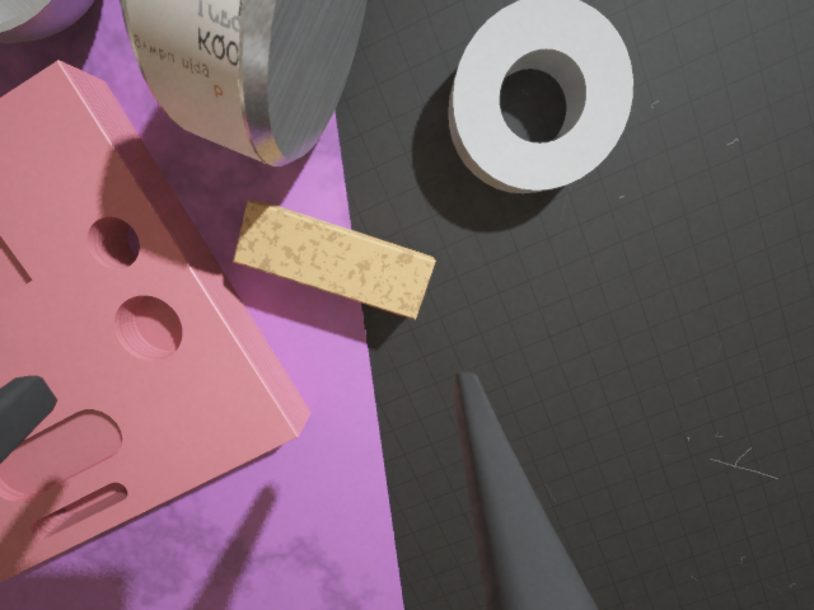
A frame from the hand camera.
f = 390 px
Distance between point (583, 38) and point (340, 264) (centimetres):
12
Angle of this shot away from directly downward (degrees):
12
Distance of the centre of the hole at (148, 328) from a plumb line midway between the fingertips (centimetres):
7
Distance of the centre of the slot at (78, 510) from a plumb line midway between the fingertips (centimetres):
14
